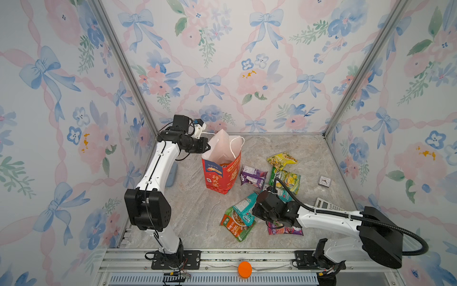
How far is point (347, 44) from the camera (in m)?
0.836
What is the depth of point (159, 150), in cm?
55.1
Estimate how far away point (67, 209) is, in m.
0.572
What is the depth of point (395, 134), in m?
0.751
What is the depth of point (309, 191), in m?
0.961
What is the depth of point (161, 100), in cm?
106.8
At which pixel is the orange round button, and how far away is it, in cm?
(245, 269), 65.9 cm
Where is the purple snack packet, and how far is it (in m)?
(254, 177), 0.971 m
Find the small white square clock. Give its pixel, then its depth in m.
(324, 181), 0.972 m
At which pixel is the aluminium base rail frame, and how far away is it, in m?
(219, 266), 0.742 m
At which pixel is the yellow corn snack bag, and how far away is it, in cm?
(279, 161), 104.3 cm
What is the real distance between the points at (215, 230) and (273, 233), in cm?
26.9
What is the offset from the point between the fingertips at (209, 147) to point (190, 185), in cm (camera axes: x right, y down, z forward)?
-12.2, 20.6, 14.3
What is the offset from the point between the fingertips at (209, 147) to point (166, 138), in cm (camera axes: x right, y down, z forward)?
-11.1, -2.4, -25.8
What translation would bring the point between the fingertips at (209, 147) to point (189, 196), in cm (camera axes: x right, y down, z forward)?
-11.7, 25.8, 9.7
